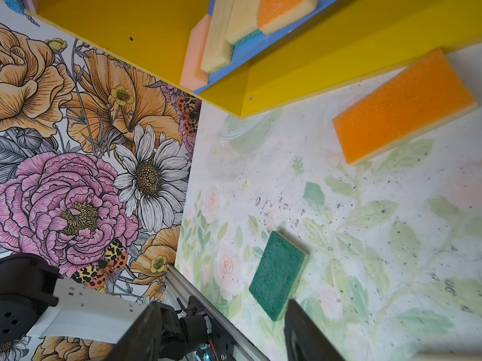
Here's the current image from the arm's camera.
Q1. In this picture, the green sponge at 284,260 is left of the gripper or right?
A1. Right

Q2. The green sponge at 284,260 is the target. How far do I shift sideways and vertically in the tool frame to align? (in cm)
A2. Right: 10.1 centimeters, down: 14.7 centimeters

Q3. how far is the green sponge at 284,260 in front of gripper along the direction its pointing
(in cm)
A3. 18.4 centimeters

